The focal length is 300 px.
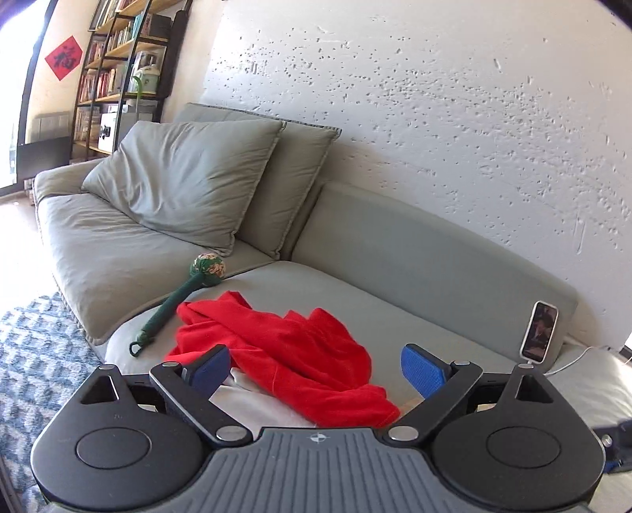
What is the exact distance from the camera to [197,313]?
42.8cm

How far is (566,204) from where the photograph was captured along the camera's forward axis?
0.648 meters

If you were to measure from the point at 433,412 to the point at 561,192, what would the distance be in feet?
3.156

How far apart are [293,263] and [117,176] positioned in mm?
823

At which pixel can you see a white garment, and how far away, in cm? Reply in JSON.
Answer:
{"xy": [257, 406], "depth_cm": 30.7}

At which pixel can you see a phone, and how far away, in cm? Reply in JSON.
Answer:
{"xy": [539, 331], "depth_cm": 64.2}

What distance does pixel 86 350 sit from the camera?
0.738m

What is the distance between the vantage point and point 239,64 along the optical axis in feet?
3.537

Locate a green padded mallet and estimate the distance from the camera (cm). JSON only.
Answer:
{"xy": [168, 306], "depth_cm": 50.2}

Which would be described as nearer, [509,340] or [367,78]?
[509,340]

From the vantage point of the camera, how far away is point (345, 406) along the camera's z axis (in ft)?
0.992

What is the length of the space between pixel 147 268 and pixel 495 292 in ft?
3.011

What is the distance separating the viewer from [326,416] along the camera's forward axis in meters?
0.294

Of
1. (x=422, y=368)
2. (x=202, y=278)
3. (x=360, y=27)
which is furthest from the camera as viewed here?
(x=360, y=27)

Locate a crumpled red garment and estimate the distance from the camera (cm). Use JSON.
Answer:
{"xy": [284, 355], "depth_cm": 35.6}

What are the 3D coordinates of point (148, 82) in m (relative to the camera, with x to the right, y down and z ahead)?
(-1.034, -1.156, 1.247)

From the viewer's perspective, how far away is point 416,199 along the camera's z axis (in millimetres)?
907

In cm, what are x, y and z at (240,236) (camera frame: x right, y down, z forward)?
(-25.8, -12.4, 91.2)

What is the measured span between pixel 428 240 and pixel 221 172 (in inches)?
25.61

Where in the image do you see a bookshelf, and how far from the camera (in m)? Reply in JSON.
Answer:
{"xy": [122, 66], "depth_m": 1.196}

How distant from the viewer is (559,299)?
636mm

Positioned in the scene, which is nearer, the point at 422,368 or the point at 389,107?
the point at 422,368

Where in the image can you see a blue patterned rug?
(35,355)
